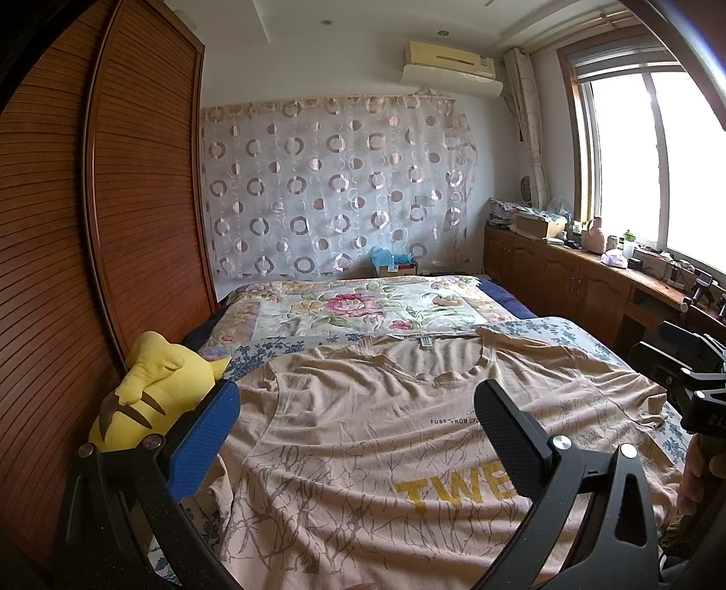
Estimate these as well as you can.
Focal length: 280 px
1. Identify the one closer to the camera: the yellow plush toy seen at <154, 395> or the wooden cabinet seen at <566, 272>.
yellow plush toy
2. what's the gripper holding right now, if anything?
nothing, jaws are empty
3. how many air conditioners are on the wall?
one
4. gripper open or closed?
open
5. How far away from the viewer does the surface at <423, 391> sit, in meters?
0.33
